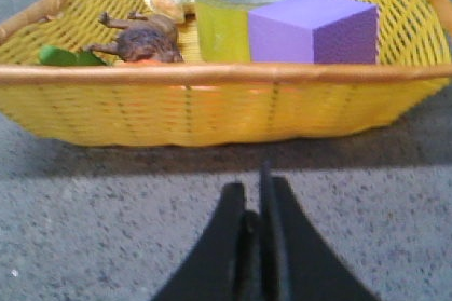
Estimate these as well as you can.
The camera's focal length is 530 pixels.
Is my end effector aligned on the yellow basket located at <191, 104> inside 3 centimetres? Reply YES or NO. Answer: NO
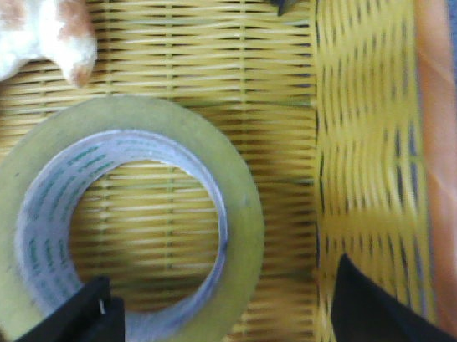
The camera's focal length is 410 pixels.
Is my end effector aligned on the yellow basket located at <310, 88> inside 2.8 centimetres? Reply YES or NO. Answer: NO
